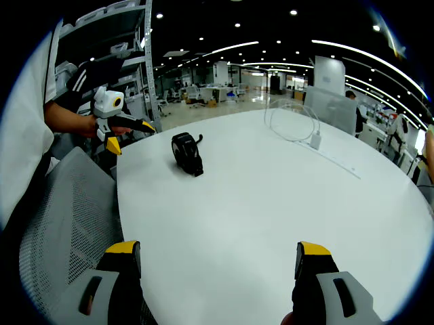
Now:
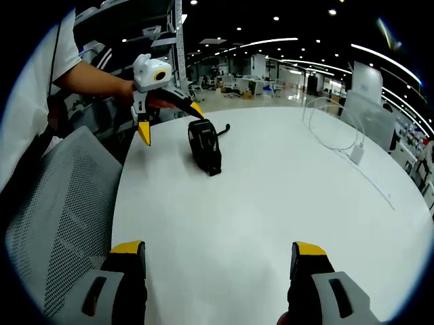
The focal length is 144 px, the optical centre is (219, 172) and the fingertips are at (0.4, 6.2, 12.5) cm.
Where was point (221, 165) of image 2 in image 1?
[203, 167]
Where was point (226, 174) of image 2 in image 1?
[208, 174]
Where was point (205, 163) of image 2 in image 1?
[190, 167]
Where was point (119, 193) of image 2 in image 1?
[120, 205]
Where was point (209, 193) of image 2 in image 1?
[195, 193]
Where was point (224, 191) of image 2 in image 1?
[208, 190]
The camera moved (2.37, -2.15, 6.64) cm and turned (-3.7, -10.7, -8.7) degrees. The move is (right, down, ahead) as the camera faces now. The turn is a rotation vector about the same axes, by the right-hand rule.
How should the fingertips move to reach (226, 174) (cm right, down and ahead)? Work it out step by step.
In image 1: (208, 174)
Lens distortion: too large to triangulate
Depth ≈ 26.8 cm
Right of the camera = (x − centre x) × depth ÷ focal length = (226 − 219) × 26.8 ÷ 144 = 1.3 cm
Down from the camera = (y − centre y) × depth ÷ focal length = (174 − 172) × 26.8 ÷ 144 = 0.4 cm
Offset = (right, down, depth) − fingertips = (1.3, 0.4, 26.8) − (0.4, 6.2, 12.5) = (0.9, -5.8, 14.3) cm
Is that point where the fingertips would close? no
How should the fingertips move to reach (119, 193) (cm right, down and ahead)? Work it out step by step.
In image 1: (120, 205)
Lens distortion: large, but it has little effect on this depth
With the camera's turn undone = (120, 205) rotated by (3.7, 10.7, 8.7) degrees = (153, 181)
Parallax in x = 153 − 119 = 34 px
Pixels from centre = 153 − 219 = -66 px
Depth = (focal length × move right − pixels from centre × move ahead) ÷ parallax = (144 × 2.37 − (-66) × 6.64) ÷ 34 = (341.28 − (-438.24)) ÷ 34 = 779.52 ÷ 34 = 22.9 cm
Right of the camera ≈ -19.3 cm
Down from the camera ≈ 4.1 cm
Offset = (right, down, depth) − fingertips = (-19.3, 4.1, 22.9) − (0.4, 6.2, 12.5) = (-19.7, -2.1, 10.4) cm
Is that point where the fingertips would close? no
